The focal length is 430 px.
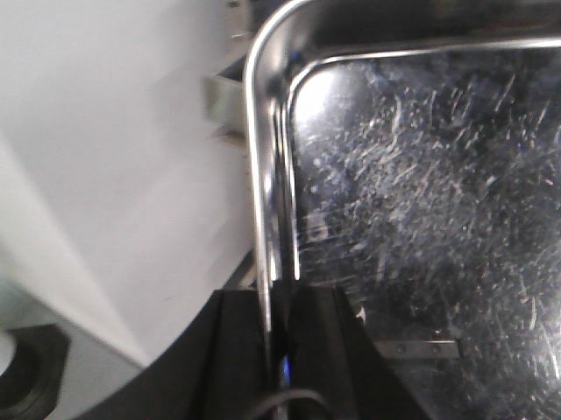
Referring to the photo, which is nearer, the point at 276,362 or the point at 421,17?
the point at 276,362

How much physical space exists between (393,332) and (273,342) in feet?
0.31

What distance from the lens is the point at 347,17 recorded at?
0.471 ft

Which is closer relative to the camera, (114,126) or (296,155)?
(296,155)

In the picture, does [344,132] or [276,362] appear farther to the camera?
[344,132]

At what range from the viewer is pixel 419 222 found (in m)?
0.17

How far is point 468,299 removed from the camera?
0.17 metres

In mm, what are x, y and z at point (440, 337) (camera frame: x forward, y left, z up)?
(172, -66, -58)

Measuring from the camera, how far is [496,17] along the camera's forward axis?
0.15 metres

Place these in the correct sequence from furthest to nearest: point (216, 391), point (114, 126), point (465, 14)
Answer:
point (114, 126)
point (465, 14)
point (216, 391)

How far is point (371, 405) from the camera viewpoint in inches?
2.65

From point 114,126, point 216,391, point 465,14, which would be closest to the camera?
point 216,391

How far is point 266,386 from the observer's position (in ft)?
0.26

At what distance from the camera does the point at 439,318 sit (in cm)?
17.0

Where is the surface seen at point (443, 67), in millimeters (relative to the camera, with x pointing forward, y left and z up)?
(157, -61, 44)

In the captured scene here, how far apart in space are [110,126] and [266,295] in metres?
0.53

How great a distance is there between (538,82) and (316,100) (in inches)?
3.02

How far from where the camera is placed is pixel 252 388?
0.252 feet

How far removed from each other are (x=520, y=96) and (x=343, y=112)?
6.1 cm

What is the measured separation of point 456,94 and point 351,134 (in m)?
0.04

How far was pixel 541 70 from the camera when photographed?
0.496 ft

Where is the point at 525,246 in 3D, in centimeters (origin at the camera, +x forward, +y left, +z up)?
(16.1, -9.3, -2.1)

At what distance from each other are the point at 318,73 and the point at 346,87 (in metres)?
0.01
